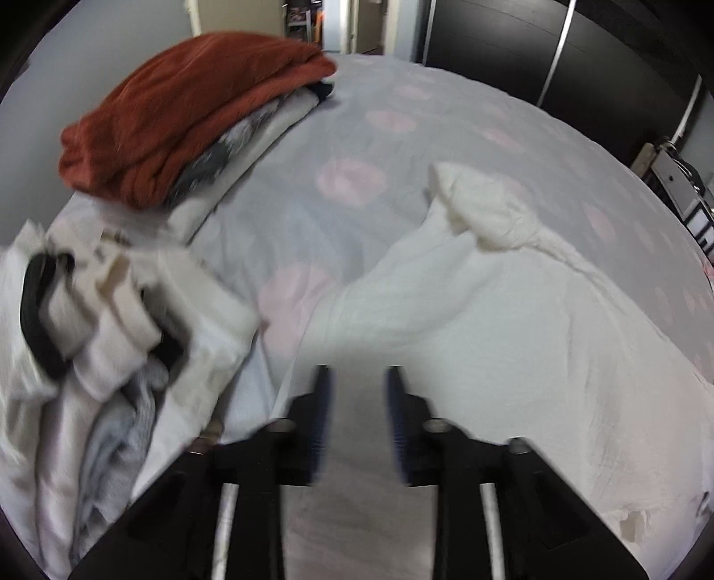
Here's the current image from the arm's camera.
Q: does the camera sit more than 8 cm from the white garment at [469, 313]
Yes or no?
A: Yes
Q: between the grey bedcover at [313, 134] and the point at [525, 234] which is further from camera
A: grey bedcover at [313, 134]
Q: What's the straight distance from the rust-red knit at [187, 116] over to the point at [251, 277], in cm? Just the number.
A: 16.1
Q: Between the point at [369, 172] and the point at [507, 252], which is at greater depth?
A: point at [369, 172]
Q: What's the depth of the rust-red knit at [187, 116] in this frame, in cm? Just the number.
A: 16.4
